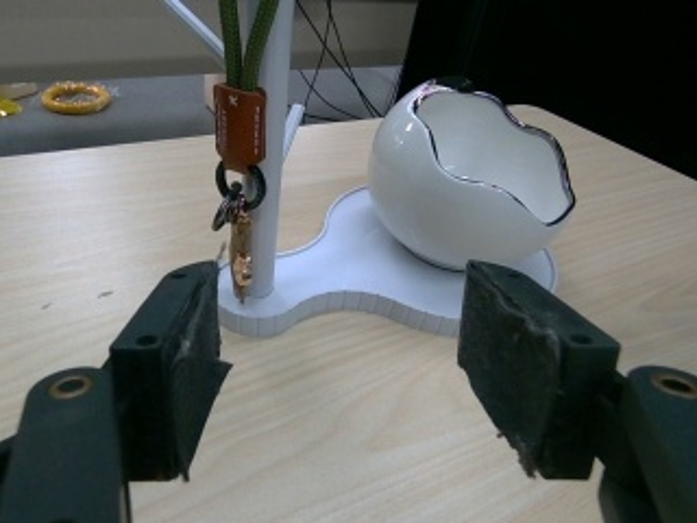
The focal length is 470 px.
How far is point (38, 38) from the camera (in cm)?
131.9
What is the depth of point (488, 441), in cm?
23.5
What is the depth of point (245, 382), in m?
0.246
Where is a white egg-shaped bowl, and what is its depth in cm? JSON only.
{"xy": [467, 186], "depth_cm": 25.5}
